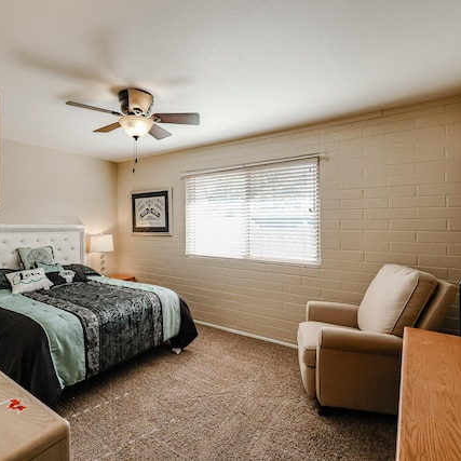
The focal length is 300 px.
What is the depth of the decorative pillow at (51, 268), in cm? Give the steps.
Edge pixels: (35, 266), (64, 269)
Real size ≈ 35.4 cm
Size in the image = sqrt((64 - 35)^2 + (269 - 266)^2) = 29 px
Distance = focal length * real size / size in the image = 300 * 35.4 / 29 = 366.2 cm
